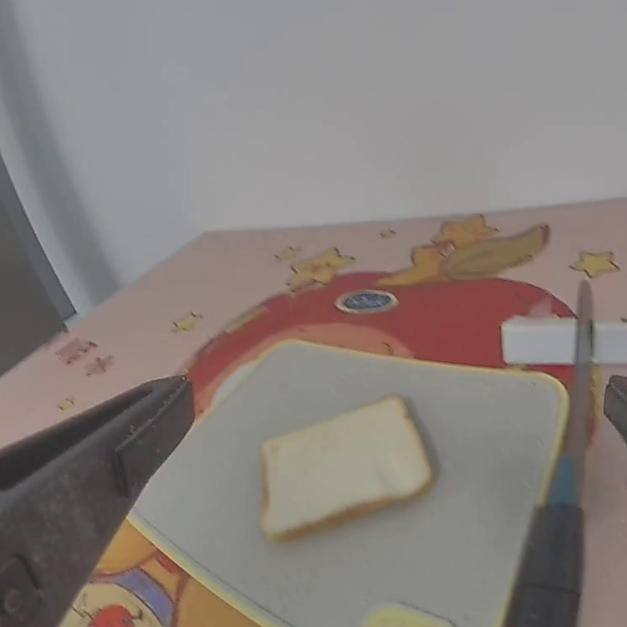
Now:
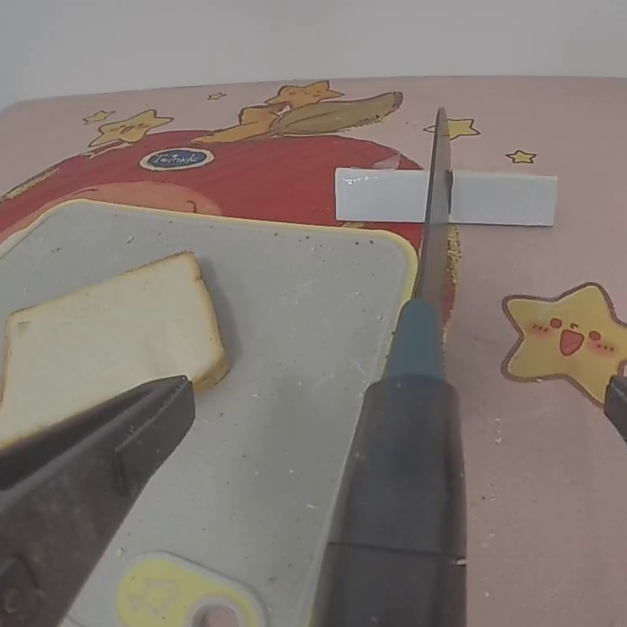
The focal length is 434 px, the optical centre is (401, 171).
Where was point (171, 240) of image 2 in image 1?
[376, 379]
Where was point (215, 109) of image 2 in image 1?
[389, 248]
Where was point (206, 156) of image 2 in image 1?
[390, 299]
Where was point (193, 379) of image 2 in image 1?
[412, 493]
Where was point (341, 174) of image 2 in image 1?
[506, 326]
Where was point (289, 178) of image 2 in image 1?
[463, 321]
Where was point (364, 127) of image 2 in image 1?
[519, 268]
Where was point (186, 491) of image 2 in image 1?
[409, 565]
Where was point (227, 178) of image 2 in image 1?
[412, 321]
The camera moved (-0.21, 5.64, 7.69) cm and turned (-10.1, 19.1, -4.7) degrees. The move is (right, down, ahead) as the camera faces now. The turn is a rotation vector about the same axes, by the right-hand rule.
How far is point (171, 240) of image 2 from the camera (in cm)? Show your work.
In image 1: (376, 379)
Lens distortion: too large to triangulate
Depth by eye: about 22.3 cm
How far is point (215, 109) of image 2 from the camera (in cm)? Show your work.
In image 1: (389, 248)
Lens distortion: too large to triangulate
Depth by eye: about 40.3 cm
